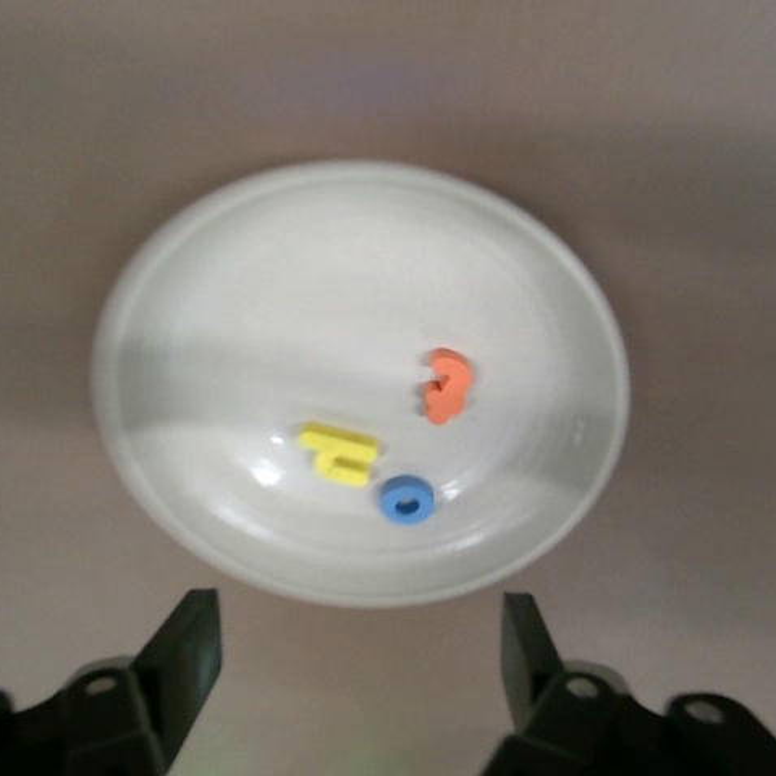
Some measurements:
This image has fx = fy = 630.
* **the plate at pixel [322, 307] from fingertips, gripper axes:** 2.0 cm left; 8.2 cm up; 8.6 cm forward
